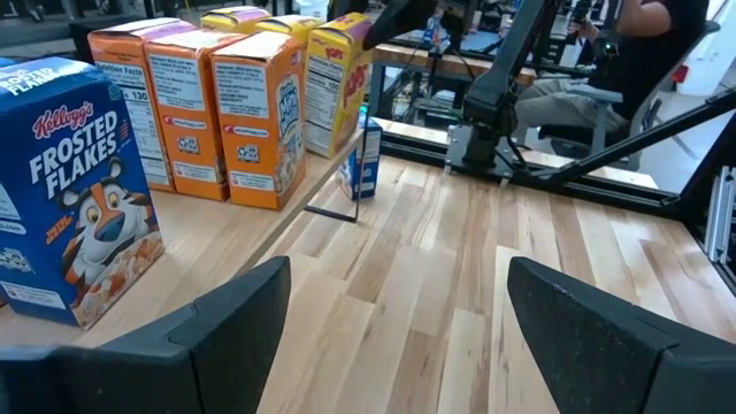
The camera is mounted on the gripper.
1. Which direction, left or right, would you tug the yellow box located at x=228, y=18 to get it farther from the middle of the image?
Left
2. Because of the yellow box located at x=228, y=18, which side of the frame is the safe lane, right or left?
Right
